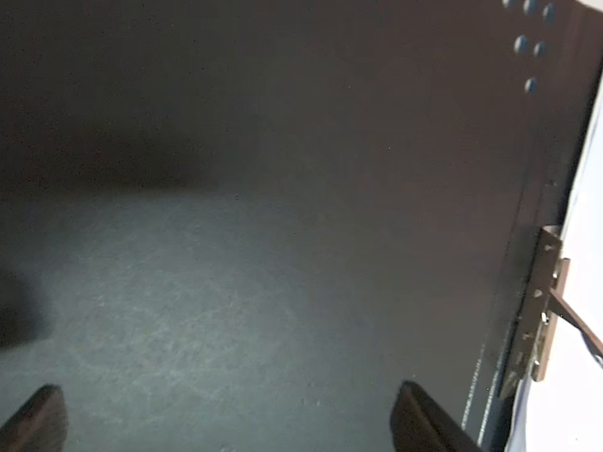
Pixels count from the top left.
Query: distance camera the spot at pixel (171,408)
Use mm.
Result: 135 millimetres.
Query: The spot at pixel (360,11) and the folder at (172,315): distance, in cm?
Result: Roughly 11.1 centimetres in a straight line.
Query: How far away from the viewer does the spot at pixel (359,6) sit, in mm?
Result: Its depth is about 135 millimetres.
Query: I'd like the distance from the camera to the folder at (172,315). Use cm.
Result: It's about 12.5 centimetres away.
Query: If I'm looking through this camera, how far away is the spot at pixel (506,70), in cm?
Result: 19.3 centimetres, roughly.
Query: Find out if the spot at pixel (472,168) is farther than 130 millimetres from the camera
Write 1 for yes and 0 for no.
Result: 1
